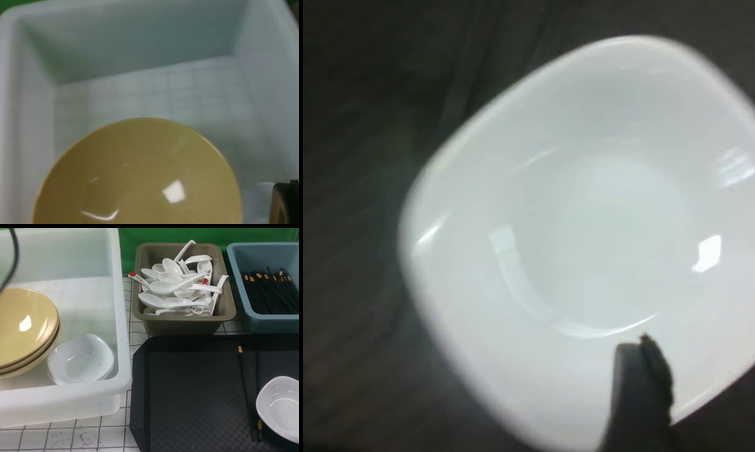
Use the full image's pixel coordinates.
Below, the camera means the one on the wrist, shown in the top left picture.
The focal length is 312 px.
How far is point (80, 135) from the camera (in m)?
0.517
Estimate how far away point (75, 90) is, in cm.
56.7
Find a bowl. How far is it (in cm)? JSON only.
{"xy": [138, 185], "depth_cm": 41.9}
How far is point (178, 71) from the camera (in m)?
0.593
